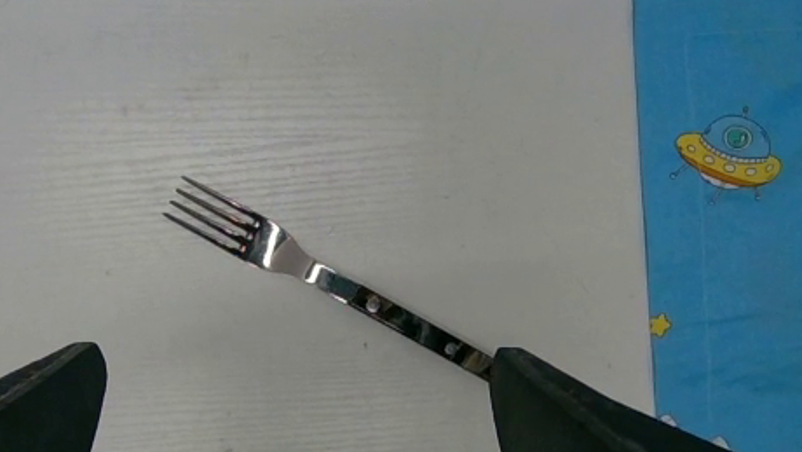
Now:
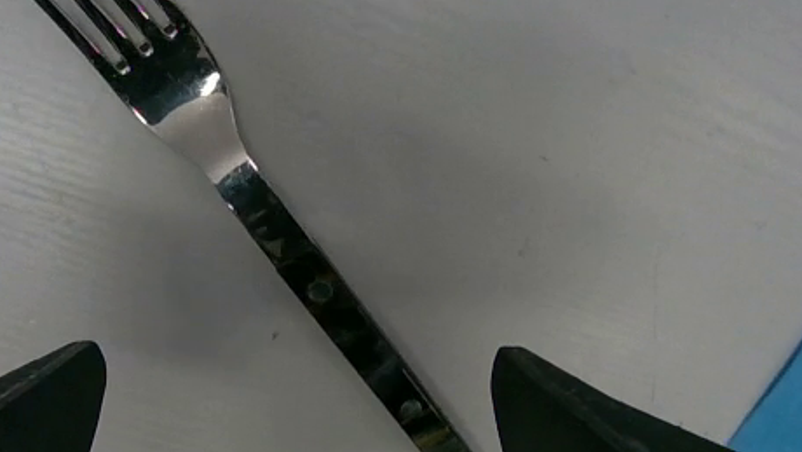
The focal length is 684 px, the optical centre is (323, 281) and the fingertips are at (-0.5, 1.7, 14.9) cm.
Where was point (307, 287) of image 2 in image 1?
[366, 306]
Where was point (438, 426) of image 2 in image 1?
[471, 351]
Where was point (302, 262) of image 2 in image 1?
[358, 294]
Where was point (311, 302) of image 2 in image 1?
[371, 313]
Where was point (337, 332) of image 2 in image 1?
[391, 322]
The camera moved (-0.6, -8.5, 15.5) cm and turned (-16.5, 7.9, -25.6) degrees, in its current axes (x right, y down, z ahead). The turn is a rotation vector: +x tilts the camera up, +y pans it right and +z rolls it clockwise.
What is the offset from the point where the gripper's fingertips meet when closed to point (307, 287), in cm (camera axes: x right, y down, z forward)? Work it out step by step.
In image 1: (366, 306)
Lens distortion: small
Corrected for the turn = (366, 306) rotated by (16.5, -7.9, 25.6) degrees = (303, 107)
Disparity in y = 107 - 287 = -180 px
Pixels from centre = 107 - 281 = -174 px
Depth = (focal length * move down - pixels from centre * move ahead) / disparity = (684 * (-8.5) - (-174) * 15.5) / (-180) = (-5814 - (-2697)) / (-180) = -3117 / (-180) = 17.3 cm
Right of the camera = (x - centre x) * depth / focal length = (307 - 323) * 17.3 / 684 = -0.4 cm
Down from the camera = (y - centre y) * depth / focal length = (287 - 281) * 17.3 / 684 = 0.2 cm
Offset = (right, down, depth) - fingertips = (-0.4, 0.2, 17.3) - (-0.5, 1.7, 14.9) = (0.1, -1.5, 2.4) cm
Would closing now pinch that exact spot? no
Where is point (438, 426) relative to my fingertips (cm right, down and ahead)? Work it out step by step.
In image 1: (471, 351)
Lens distortion: small
Corrected for the turn = (471, 351) rotated by (16.5, -7.9, 25.6) degrees = (376, 195)
Disparity in y = 195 - 426 = -231 px
Pixels from centre = 195 - 281 = -86 px
Depth = (focal length * move down - pixels from centre * move ahead) / disparity = (684 * (-8.5) - (-86) * 15.5) / (-231) = (-5814 - (-1333)) / (-231) = -4481 / (-231) = 19.4 cm
Right of the camera = (x - centre x) * depth / focal length = (438 - 323) * 19.4 / 684 = 3.3 cm
Down from the camera = (y - centre y) * depth / focal length = (426 - 281) * 19.4 / 684 = 4.1 cm
Offset = (right, down, depth) - fingertips = (3.3, 4.1, 19.4) - (-0.5, 1.7, 14.9) = (3.8, 2.4, 4.5) cm
Would closing now pinch that exact spot? no
